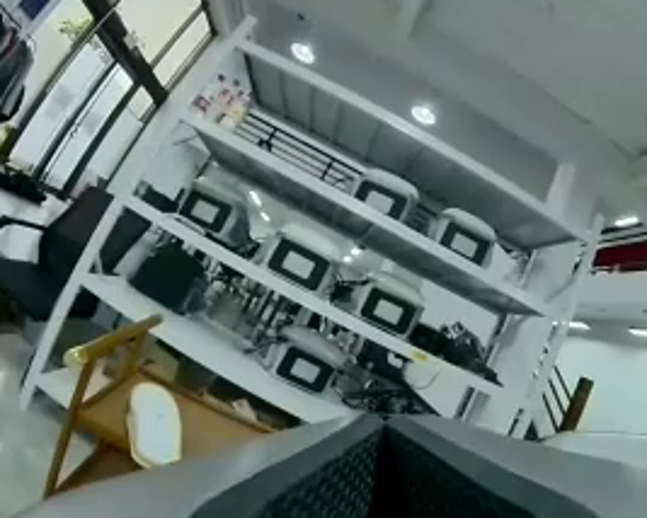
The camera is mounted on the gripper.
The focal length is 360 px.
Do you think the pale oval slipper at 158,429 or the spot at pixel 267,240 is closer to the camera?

The pale oval slipper at 158,429.

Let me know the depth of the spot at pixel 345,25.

Approx. 2.12 metres.

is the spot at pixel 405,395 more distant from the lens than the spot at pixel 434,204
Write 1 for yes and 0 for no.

0

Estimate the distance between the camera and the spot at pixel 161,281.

Approx. 1.67 metres.

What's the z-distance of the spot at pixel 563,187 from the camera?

Approx. 2.08 metres.

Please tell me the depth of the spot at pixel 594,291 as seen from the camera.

Approx. 4.61 metres.

